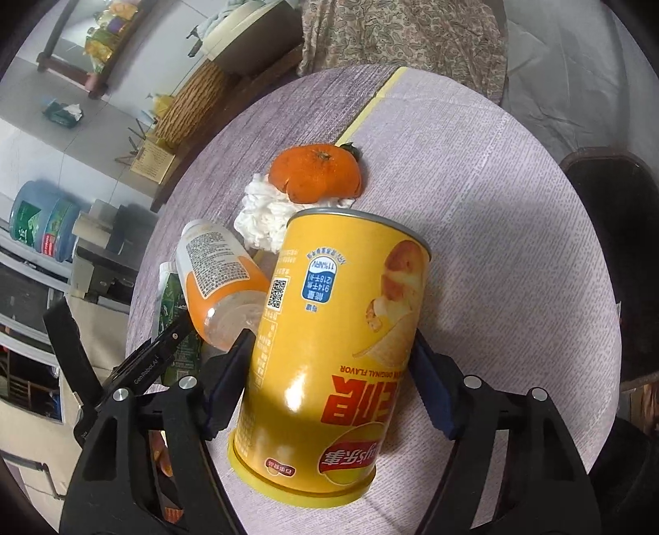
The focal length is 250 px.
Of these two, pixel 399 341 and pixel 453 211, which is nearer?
pixel 399 341

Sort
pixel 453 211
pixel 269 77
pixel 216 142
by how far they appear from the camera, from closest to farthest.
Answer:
pixel 453 211
pixel 216 142
pixel 269 77

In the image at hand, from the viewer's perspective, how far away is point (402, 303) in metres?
0.085

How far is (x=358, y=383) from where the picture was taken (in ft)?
0.246

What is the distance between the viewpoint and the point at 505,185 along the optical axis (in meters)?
0.114

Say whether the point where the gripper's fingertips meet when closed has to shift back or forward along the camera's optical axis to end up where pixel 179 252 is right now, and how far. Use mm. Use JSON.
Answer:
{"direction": "forward", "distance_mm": 49}

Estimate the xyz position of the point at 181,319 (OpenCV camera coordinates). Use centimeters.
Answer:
(-13.6, 4.9, 19.8)

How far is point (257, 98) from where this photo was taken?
0.557 metres

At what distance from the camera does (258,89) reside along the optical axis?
52.7 centimetres

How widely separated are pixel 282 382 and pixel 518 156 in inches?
6.72

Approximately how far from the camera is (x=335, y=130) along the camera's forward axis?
0.215 meters

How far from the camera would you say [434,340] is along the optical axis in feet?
0.381

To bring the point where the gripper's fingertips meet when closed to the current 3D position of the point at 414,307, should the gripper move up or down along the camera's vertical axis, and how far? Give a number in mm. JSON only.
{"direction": "up", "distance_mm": 21}

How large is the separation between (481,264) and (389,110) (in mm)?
151

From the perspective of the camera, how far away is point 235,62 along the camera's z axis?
44.8cm

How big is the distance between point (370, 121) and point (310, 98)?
0.129 metres

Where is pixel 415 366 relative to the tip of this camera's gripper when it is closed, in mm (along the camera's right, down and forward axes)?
(34, 5, -35)

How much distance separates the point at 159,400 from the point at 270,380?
42 mm

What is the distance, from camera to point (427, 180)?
145 millimetres

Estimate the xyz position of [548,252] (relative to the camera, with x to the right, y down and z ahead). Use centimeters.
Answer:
(10.9, -0.7, 9.2)

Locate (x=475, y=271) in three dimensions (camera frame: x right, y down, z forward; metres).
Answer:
(0.074, 0.003, 0.114)

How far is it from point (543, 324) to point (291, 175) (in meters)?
0.165

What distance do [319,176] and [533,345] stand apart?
0.151 meters

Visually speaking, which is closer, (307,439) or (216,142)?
(307,439)

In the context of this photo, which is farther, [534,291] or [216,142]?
[216,142]

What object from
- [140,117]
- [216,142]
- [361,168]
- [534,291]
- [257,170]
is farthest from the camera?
[140,117]

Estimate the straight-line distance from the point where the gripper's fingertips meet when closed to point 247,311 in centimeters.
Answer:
5.2
